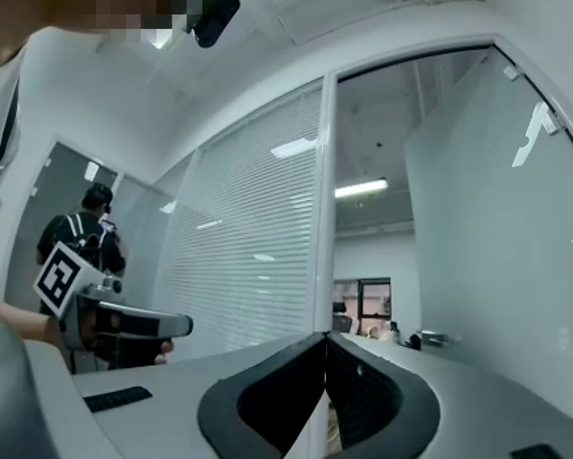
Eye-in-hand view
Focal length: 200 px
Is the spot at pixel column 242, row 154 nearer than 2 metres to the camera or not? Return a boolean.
true
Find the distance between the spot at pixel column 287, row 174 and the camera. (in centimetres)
78.3 centimetres
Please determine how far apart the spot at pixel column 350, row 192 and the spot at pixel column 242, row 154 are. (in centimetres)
201.8 centimetres
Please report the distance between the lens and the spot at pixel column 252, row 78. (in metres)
1.478 metres
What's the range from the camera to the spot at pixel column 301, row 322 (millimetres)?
537 millimetres
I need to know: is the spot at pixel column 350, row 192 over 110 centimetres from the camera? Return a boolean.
true
